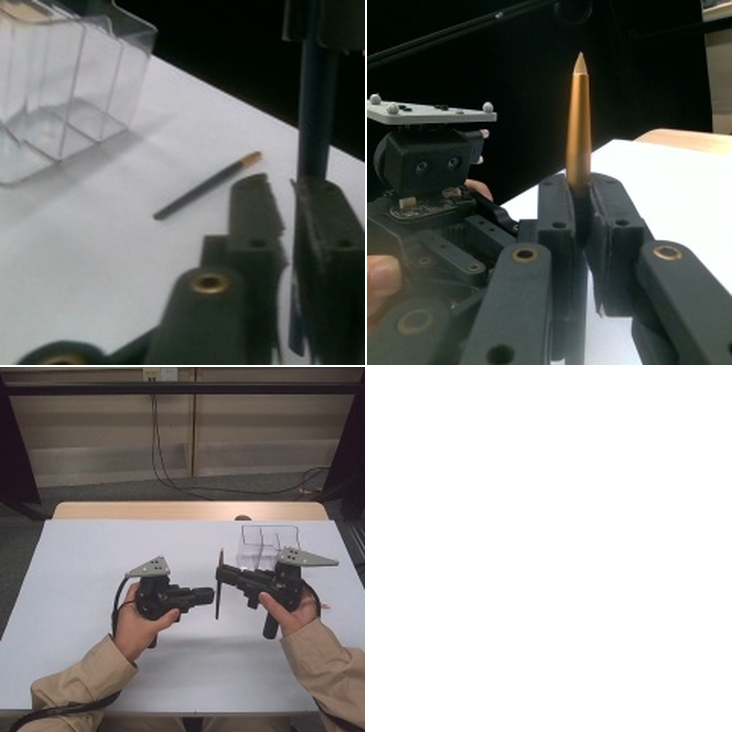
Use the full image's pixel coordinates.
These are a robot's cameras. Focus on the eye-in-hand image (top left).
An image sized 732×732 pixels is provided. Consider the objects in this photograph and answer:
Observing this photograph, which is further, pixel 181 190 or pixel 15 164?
pixel 181 190

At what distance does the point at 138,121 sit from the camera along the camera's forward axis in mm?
385

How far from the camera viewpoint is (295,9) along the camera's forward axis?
0.299ft

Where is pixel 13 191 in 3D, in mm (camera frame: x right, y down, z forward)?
(-97, 5, 274)

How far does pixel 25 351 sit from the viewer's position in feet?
0.647

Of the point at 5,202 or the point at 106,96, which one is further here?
the point at 106,96

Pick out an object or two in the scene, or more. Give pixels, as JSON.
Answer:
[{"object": "clear plastic organizer", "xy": [44, 69]}]

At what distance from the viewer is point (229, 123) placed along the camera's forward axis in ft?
1.435

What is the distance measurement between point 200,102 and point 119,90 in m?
0.151

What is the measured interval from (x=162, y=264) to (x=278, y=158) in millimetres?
192

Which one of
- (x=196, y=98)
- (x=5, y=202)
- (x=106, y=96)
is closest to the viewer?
(x=5, y=202)

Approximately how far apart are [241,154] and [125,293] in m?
0.196

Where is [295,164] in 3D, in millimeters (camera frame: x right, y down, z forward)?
(106, -16, 411)

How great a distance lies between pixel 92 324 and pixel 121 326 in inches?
0.53

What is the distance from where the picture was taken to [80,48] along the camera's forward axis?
258mm

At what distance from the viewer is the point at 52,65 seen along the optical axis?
24.7 centimetres

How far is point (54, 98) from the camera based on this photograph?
26.4 centimetres

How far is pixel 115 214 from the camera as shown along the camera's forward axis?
0.283 meters
